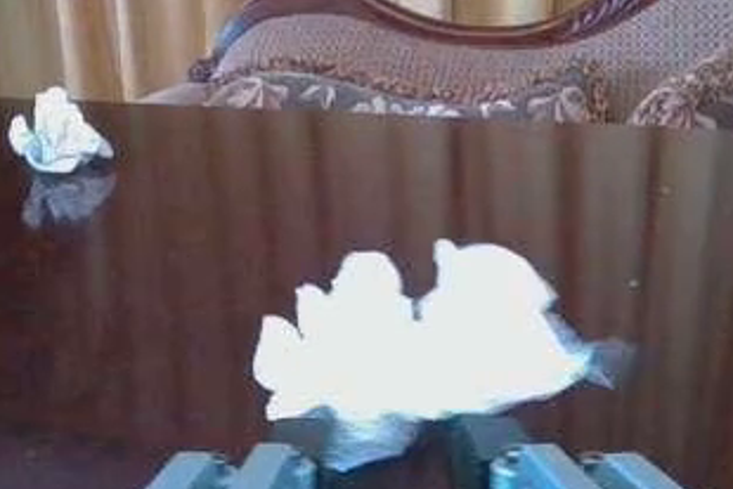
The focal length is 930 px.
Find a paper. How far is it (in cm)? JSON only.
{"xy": [60, 138], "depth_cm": 47.5}
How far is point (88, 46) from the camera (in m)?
2.560
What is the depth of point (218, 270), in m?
0.338
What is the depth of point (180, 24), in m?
2.471
